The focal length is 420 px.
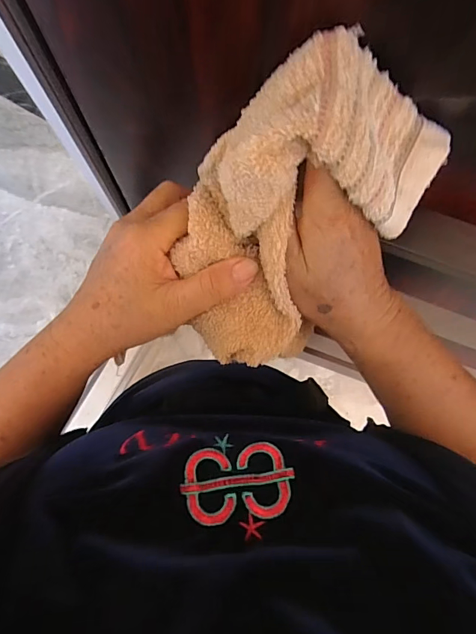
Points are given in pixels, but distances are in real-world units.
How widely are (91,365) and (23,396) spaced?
4.5 cm

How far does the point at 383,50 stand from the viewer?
0.477 meters

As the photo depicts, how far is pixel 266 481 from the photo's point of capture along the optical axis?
20.8cm

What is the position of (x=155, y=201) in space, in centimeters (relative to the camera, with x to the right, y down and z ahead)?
(-5.7, -7.9, 28.7)

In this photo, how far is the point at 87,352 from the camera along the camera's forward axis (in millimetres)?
268

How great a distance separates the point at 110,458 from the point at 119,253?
12.1 centimetres

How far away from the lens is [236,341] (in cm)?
26.4

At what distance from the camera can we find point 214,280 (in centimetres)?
25.5

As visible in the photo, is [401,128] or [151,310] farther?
[151,310]

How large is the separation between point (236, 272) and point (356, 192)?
8.2 cm

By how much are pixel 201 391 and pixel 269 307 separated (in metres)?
0.119

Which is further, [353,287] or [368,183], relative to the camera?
[353,287]

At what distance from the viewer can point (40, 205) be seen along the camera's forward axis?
4.060 feet

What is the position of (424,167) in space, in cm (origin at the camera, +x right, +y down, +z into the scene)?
(10.5, -8.5, 23.7)

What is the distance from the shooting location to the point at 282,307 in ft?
0.874

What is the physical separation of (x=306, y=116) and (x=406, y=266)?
0.307 meters

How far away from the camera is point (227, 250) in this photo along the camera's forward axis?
0.842 ft

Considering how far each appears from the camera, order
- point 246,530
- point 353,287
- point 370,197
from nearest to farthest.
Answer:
1. point 246,530
2. point 370,197
3. point 353,287

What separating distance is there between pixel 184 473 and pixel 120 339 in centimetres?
10.0

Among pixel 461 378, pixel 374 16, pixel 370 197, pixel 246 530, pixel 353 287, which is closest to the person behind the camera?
pixel 246 530

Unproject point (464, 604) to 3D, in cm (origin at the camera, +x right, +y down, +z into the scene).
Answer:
(8.9, 11.3, 16.5)

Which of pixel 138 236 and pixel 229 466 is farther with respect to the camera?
pixel 138 236

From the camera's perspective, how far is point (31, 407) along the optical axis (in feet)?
0.891
